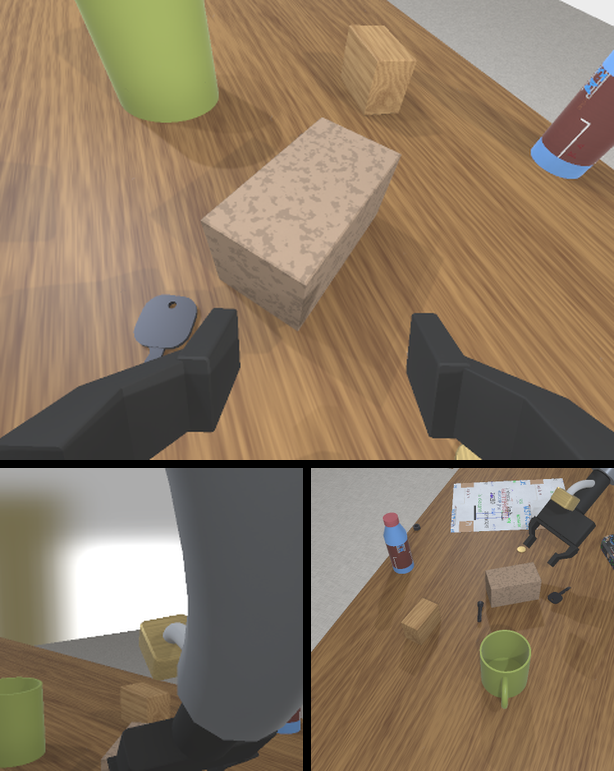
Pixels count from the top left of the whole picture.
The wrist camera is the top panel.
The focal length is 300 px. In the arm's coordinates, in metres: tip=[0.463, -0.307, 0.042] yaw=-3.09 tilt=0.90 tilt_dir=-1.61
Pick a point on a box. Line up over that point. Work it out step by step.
Box: at (300, 219)
Where the gripper would land if lowered straight down: (310, 374)
Offset right in the picture: about -0.011 m
Offset up in the picture: about 0.052 m
Picture right, in the arm's axes = (cos(yaw), sin(yaw)) = (cos(-3.09), sin(-3.09)) = (-0.999, -0.052)
Picture up, in the arm's axes = (-sin(yaw), cos(yaw)) = (0.052, -0.999)
Move = offset right * picture right + offset up * picture up = -0.011 * (-0.999, -0.052) + 0.052 * (0.052, -0.999) = (0.014, -0.051) m
Goal = tip + move = (0.463, -0.307) + (0.014, -0.051) = (0.477, -0.358) m
Distance to move = sqrt(0.014^2 + (-0.051)^2) = 0.053 m
Lined up before moving (within 0.02 m)? 0.053 >= 0.02, so no
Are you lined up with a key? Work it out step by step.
Key: at (165, 324)
Where the gripper would land if lowered straight down: (310, 374)
Offset right in the picture: about -0.073 m
Offset up in the picture: about 0.019 m
Picture right, in the arm's axes = (cos(yaw), sin(yaw)) = (cos(-3.09), sin(-3.09)) = (-0.999, -0.052)
Picture up, in the arm's axes = (-sin(yaw), cos(yaw)) = (0.052, -0.999)
Move = offset right * picture right + offset up * picture up = -0.073 * (-0.999, -0.052) + 0.019 * (0.052, -0.999) = (0.074, -0.015) m
Goal = tip + move = (0.463, -0.307) + (0.074, -0.015) = (0.537, -0.322) m
Distance to move = sqrt(0.074^2 + (-0.015)^2) = 0.076 m
Lined up (within 0.02 m)? 0.076 >= 0.02, so no
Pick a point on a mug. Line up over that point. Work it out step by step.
Mug: at (155, 55)
Where the gripper would land if lowered straight down: (310, 374)
Offset right in the picture: about -0.119 m
Offset up in the picture: about 0.183 m
Picture right, in the arm's axes = (cos(yaw), sin(yaw)) = (cos(-3.09), sin(-3.09)) = (-0.999, -0.052)
Picture up, in the arm's axes = (-sin(yaw), cos(yaw)) = (0.052, -0.999)
Move = offset right * picture right + offset up * picture up = -0.119 * (-0.999, -0.052) + 0.183 * (0.052, -0.999) = (0.128, -0.177) m
Goal = tip + move = (0.463, -0.307) + (0.128, -0.177) = (0.591, -0.484) m
Distance to move = sqrt(0.128^2 + (-0.177)^2) = 0.218 m
Lined up before moving (within 0.02 m)? 0.218 >= 0.02, so no
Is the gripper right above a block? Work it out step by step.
Block: at (376, 69)
Where the gripper would land if lowered straight down: (310, 374)
Offset right in the picture: about 0.041 m
Offset up in the picture: about 0.226 m
Picture right, in the arm's axes = (cos(yaw), sin(yaw)) = (cos(-3.09), sin(-3.09)) = (-0.999, -0.052)
Picture up, in the arm's axes = (-sin(yaw), cos(yaw)) = (0.052, -0.999)
Move = offset right * picture right + offset up * picture up = 0.041 * (-0.999, -0.052) + 0.226 * (0.052, -0.999) = (-0.029, -0.228) m
Goal = tip + move = (0.463, -0.307) + (-0.029, -0.228) = (0.434, -0.535) m
Distance to move = sqrt((-0.029)^2 + (-0.228)^2) = 0.230 m
Lined up (within 0.02 m)? 0.230 >= 0.02, so no
